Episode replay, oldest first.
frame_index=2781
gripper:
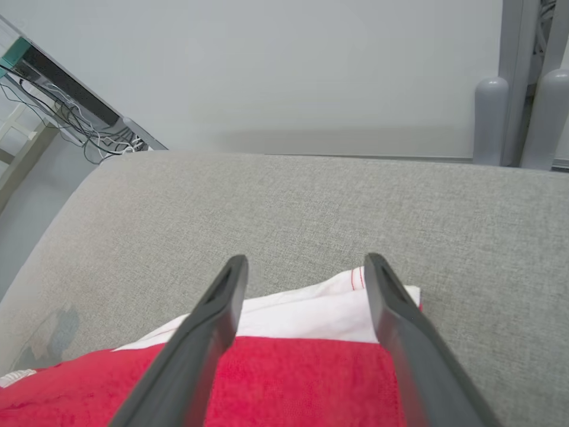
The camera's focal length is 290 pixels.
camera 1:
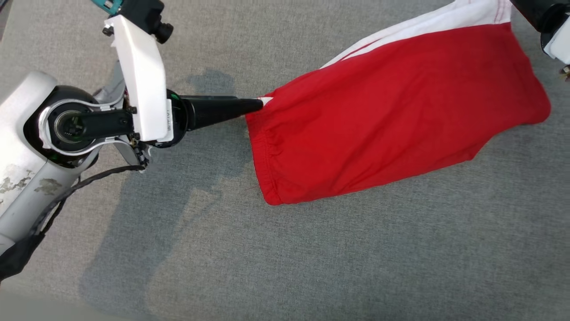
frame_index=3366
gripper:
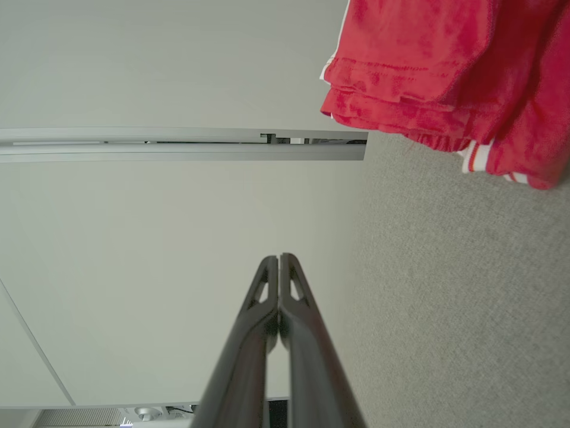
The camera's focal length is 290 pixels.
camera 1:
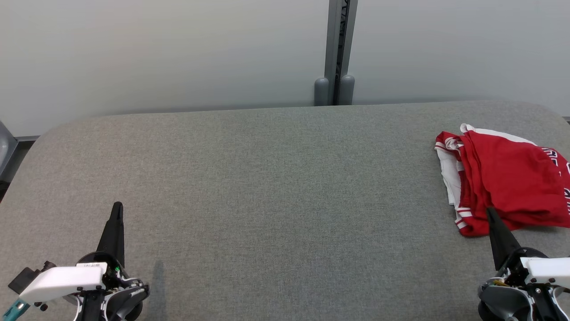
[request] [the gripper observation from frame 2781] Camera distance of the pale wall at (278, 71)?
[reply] The pale wall at (278, 71) sits about 46.5 centimetres away.
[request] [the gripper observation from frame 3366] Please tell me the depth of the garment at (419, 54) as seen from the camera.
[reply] 13.0 centimetres from the camera.
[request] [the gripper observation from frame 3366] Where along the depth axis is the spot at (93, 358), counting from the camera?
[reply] Looks like 88.8 centimetres.
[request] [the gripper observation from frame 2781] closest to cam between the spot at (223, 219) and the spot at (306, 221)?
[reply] It looks like the spot at (306, 221) is nearer.
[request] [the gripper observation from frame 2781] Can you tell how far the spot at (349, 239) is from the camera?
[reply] About 20.3 centimetres from the camera.
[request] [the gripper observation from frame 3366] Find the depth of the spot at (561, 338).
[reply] Maybe 12.7 centimetres.
